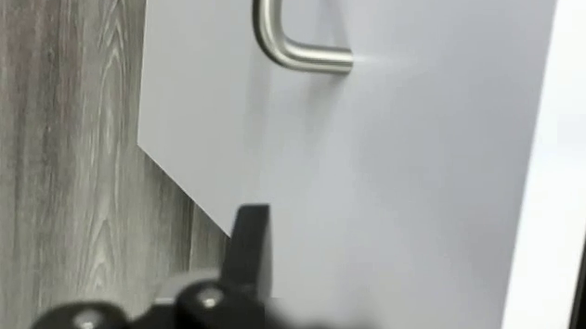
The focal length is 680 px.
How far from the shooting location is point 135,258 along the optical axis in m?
0.892

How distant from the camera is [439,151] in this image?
209mm

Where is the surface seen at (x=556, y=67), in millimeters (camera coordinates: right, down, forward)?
(66, -24, 167)

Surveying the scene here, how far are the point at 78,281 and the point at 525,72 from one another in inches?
31.04

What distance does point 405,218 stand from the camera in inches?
8.93

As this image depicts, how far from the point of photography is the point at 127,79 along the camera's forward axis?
835 millimetres

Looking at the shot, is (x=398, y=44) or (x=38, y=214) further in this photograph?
(x=38, y=214)

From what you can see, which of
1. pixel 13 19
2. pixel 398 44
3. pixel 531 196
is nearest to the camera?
pixel 531 196

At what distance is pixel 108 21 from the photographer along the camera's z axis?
2.667 ft

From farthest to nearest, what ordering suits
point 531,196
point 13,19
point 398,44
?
point 13,19
point 398,44
point 531,196

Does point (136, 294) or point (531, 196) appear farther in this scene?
point (136, 294)

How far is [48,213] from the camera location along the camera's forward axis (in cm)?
83.9

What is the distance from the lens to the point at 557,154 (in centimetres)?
16.9

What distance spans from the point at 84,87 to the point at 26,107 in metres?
0.069

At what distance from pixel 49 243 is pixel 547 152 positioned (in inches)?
30.48

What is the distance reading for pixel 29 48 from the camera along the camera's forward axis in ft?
2.590

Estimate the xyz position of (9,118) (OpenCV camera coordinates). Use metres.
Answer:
(-0.325, -0.054, 0.799)

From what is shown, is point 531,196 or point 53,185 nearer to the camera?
point 531,196

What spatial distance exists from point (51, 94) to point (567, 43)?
0.736 m

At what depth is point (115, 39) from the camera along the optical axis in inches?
32.30

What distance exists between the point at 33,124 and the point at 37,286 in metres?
0.202

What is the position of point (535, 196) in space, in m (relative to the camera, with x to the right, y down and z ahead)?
(0.062, 0.008, 0.172)

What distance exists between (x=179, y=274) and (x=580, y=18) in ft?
2.653
